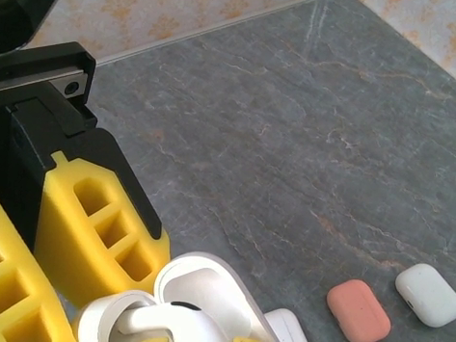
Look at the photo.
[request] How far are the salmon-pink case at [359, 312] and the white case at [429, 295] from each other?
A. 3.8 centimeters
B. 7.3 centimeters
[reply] B
